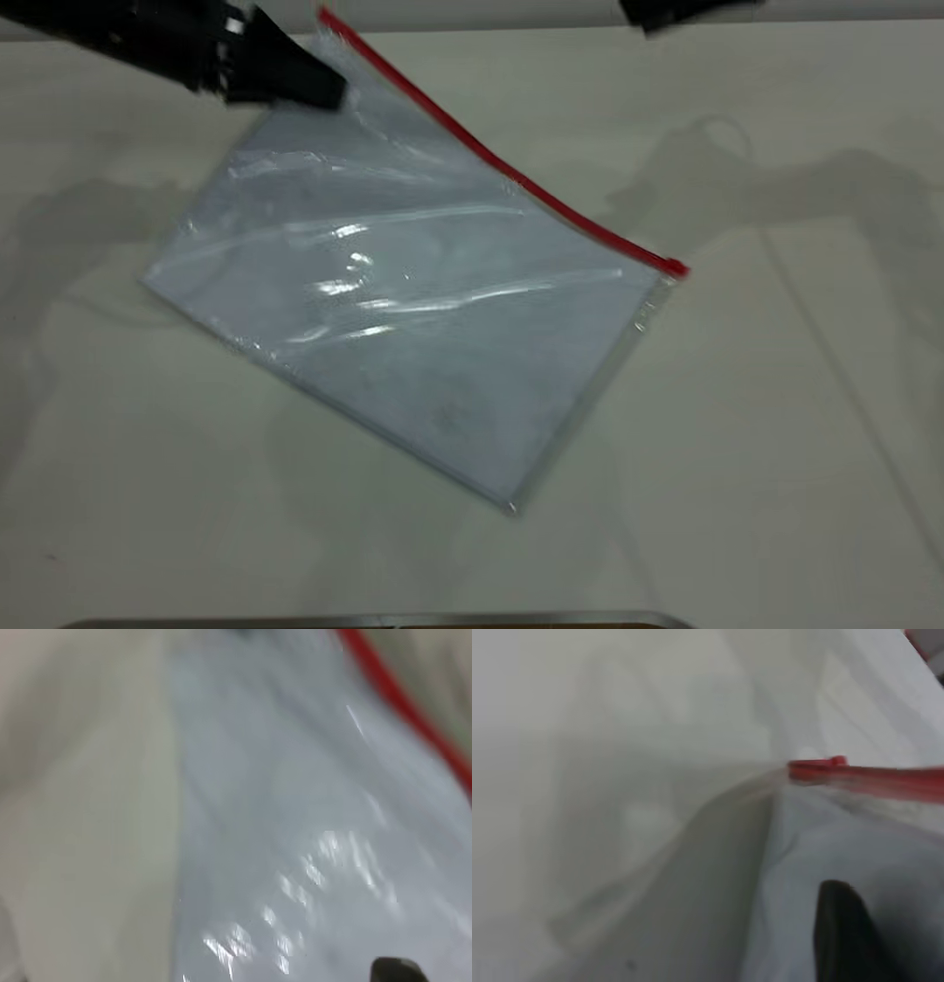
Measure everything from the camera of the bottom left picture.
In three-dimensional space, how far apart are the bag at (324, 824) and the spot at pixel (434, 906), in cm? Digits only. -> 7.6
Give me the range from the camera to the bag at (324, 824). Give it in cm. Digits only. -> 36.7
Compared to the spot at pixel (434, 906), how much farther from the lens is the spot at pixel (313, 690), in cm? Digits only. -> 7.9
